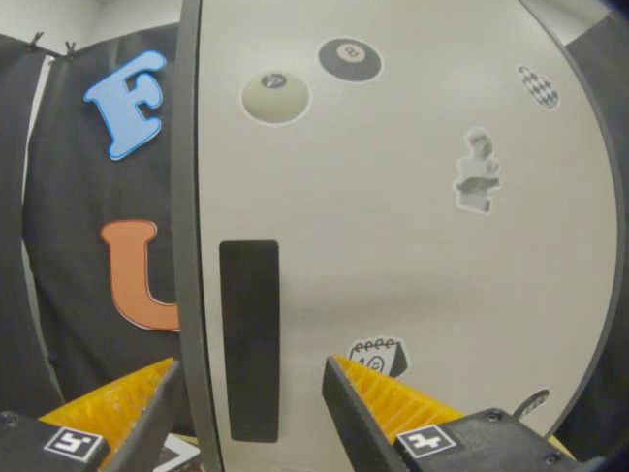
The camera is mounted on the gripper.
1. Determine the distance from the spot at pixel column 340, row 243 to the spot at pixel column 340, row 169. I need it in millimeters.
~52 millimeters
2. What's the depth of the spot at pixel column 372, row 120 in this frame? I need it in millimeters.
~192 millimeters
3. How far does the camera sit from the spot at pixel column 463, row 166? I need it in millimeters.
~194 millimeters
